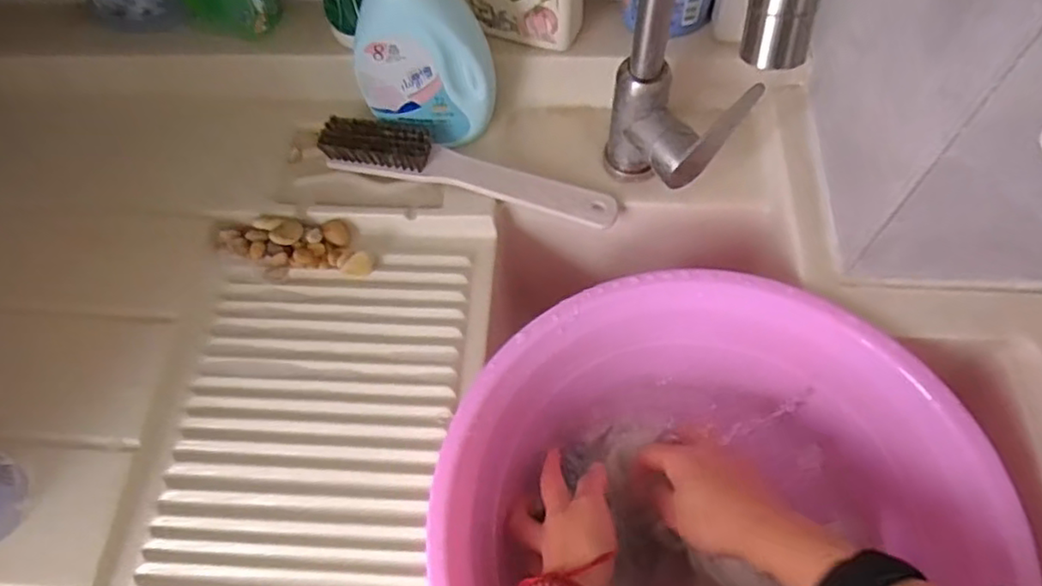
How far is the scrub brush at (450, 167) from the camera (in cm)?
53.6
